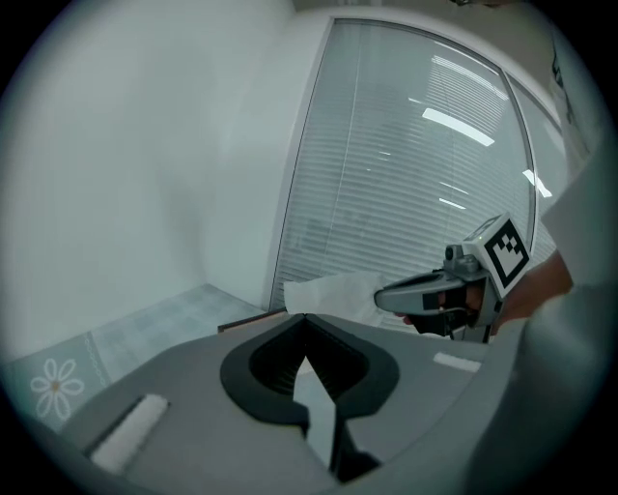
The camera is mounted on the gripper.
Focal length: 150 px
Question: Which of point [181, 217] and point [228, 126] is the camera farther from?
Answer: point [228, 126]

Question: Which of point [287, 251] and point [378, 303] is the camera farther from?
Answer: point [287, 251]

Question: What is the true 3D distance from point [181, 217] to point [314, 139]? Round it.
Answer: 0.52 meters

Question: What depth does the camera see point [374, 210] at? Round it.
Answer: 0.42 meters

